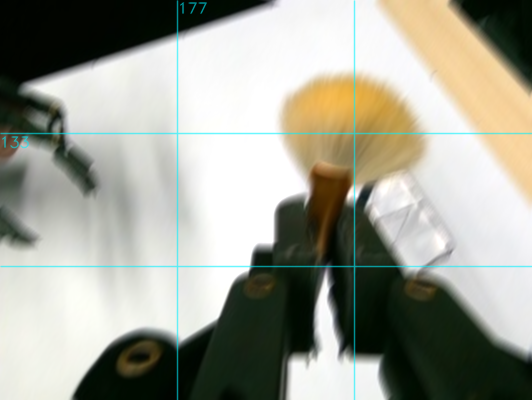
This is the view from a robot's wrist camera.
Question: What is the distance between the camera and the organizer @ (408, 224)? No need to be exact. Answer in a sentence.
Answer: The organizer @ (408, 224) sits about 10 inches away.

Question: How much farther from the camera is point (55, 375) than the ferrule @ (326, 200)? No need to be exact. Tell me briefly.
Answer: Looks like 9 inches.

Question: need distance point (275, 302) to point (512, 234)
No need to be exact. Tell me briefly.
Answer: Roughly 13 inches in a straight line.

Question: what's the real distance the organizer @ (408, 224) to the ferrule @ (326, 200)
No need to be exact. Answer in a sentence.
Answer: It's about 7 inches.

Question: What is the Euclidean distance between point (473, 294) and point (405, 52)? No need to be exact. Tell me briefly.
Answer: Around 11 inches.

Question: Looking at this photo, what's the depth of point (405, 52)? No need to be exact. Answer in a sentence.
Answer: It's roughly 16 inches from the lens.

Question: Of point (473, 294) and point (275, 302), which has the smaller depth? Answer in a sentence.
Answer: Pretty sure it's point (275, 302).

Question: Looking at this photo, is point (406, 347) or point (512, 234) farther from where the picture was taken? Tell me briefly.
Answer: Farther: point (512, 234)

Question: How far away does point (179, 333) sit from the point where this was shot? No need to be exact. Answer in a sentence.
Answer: The depth is 12 inches.

